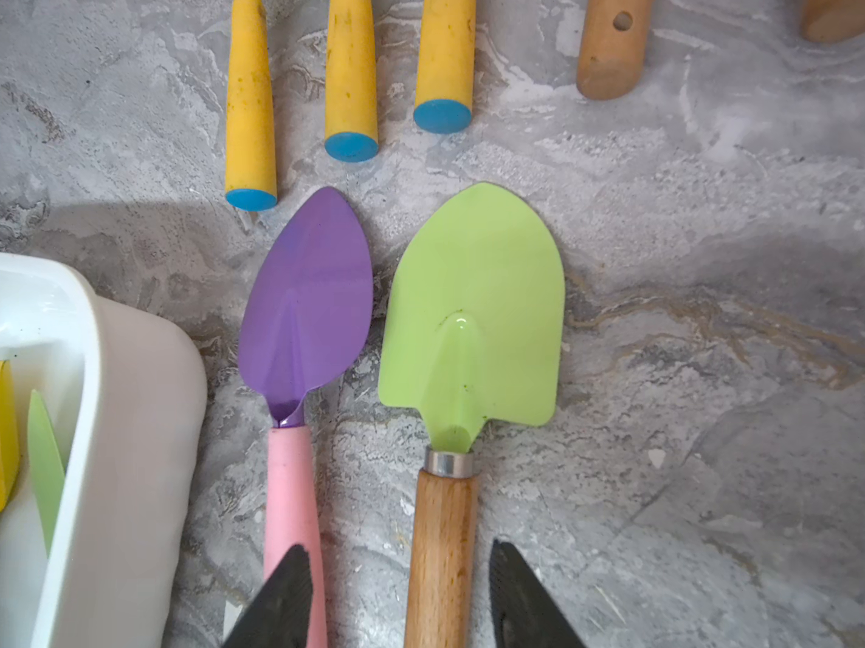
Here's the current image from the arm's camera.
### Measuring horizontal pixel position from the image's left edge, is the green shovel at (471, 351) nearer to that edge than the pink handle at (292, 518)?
no

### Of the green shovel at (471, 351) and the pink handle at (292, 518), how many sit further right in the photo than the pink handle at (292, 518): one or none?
one

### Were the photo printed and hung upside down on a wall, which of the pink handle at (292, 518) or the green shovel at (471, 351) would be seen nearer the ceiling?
the pink handle

